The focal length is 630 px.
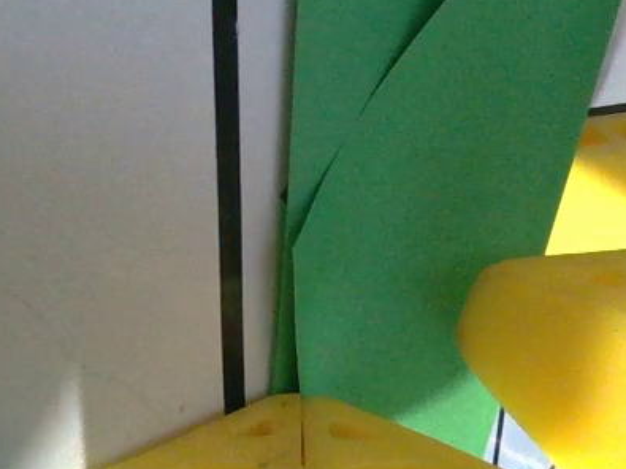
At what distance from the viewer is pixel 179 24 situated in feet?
0.21

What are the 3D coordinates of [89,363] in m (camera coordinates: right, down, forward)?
(-0.024, 0.014, 0.066)

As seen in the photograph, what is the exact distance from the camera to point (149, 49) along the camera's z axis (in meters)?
0.06

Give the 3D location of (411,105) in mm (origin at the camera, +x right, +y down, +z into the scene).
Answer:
(14, -18, 88)

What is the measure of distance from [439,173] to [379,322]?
0.02 m

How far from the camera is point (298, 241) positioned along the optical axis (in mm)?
85

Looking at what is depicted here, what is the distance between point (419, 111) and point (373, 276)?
2.5 cm

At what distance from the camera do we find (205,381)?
81 mm

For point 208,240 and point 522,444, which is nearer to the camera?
point 208,240

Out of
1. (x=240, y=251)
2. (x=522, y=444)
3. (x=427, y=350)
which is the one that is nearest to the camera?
(x=240, y=251)

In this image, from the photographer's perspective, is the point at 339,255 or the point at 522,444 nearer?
the point at 339,255

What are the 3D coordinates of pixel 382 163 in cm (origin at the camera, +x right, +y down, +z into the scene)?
(1.0, -1.0, 8.9)

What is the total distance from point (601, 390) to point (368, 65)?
5.0 centimetres

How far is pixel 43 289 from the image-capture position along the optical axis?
0.06 metres

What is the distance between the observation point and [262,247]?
83 millimetres

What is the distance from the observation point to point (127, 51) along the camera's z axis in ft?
0.20

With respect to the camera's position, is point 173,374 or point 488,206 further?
point 488,206

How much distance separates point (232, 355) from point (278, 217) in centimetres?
1.9

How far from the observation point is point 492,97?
9.4 cm

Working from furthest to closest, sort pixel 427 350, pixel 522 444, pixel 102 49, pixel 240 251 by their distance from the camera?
pixel 522 444
pixel 427 350
pixel 240 251
pixel 102 49

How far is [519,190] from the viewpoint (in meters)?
0.10
